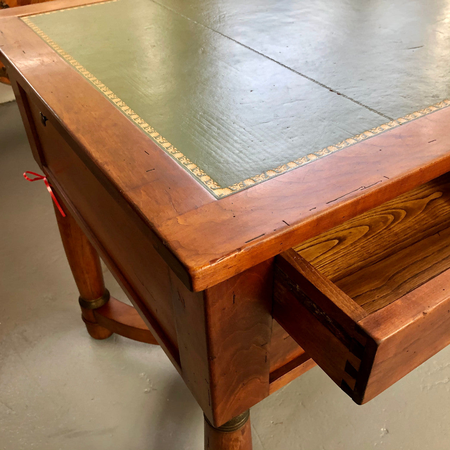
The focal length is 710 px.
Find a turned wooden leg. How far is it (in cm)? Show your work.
Pixel: (84, 272)
Edge pixels: (62, 203), (103, 338)
Apparent span = sqrt((103 - 62)**2 + (338 - 203)**2) = 141 px
Physical span ~ 32.9 cm
Distance from the camera = focal length * physical span / apparent span = 710 * 32.9 / 141 = 165.7 cm
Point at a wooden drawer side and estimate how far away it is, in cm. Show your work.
Pixel: (321, 320)
Edge pixels: (278, 257), (366, 378)
Apparent span = sqrt((366 - 278)**2 + (378 - 257)**2) = 150 px
Physical span ~ 19.7 cm
Distance from the camera = focal length * physical span / apparent span = 710 * 19.7 / 150 = 93.2 cm
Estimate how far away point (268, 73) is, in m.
1.195
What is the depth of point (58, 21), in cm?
144.6
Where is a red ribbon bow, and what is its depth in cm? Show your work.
Pixel: (47, 188)
Edge pixels: (29, 170), (65, 216)
Apparent span = sqrt((65 - 29)**2 + (216 - 170)**2) = 58 px
Physical span ~ 12.1 cm
Distance from the camera = focal length * physical span / apparent span = 710 * 12.1 / 58 = 148.1 cm
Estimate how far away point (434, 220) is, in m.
1.221
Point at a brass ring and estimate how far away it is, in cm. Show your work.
Pixel: (232, 423)
Edge pixels: (212, 427), (249, 416)
Apparent span = sqrt((249 - 212)**2 + (427 - 416)**2) = 39 px
Physical span ~ 6.3 cm
Distance from the camera = focal length * physical span / apparent span = 710 * 6.3 / 39 = 114.7 cm
